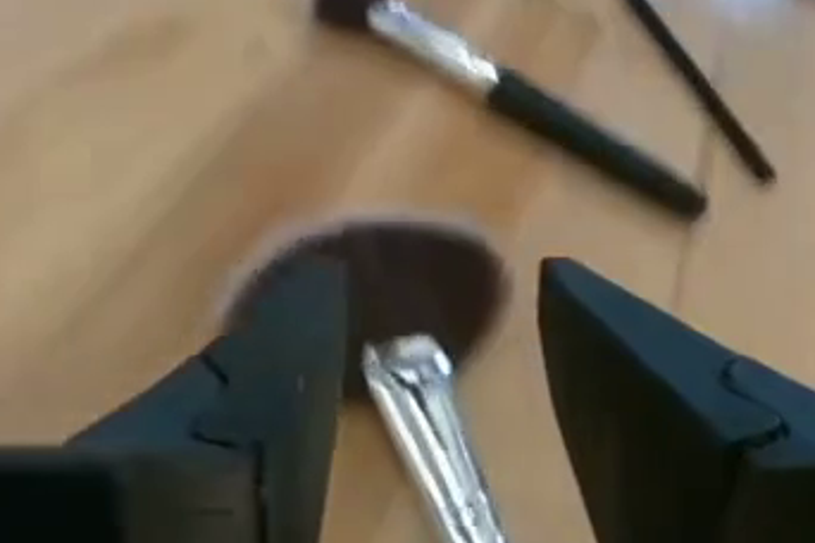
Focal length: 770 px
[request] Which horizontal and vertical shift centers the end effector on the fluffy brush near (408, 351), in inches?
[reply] left by 0.1 inches, then down by 1.8 inches
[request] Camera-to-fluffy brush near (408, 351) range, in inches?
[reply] 7.0 inches
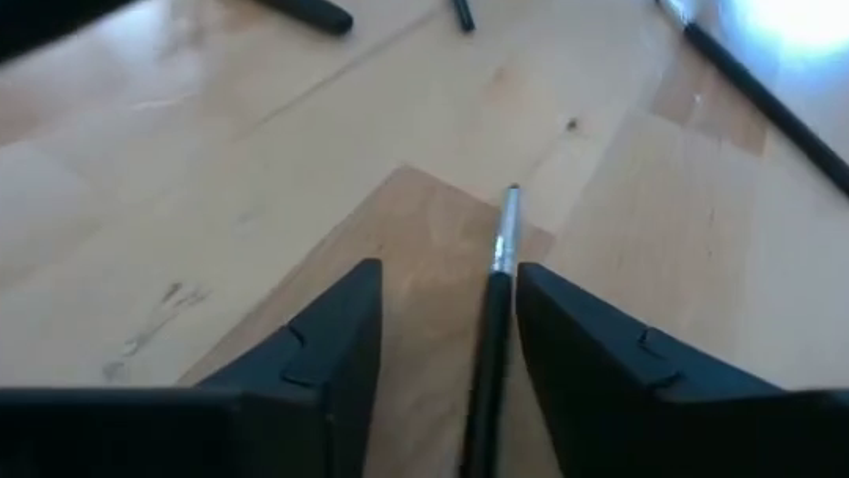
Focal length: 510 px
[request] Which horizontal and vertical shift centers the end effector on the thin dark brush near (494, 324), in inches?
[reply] right by 0.3 inches, then down by 0.2 inches
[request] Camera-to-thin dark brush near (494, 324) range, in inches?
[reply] 4.1 inches
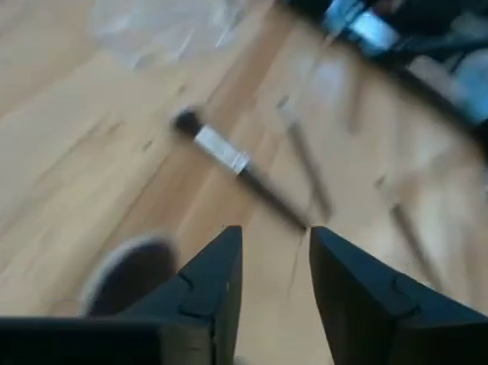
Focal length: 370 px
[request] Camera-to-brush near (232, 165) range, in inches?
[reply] 12.4 inches
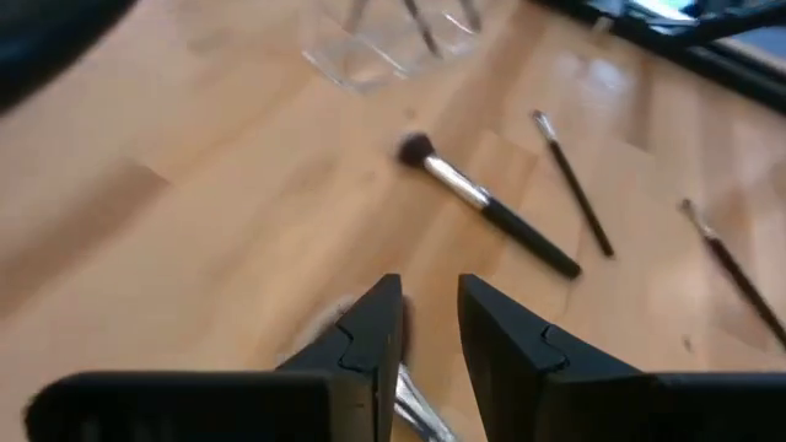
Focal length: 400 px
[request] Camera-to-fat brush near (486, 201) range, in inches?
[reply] 10.3 inches
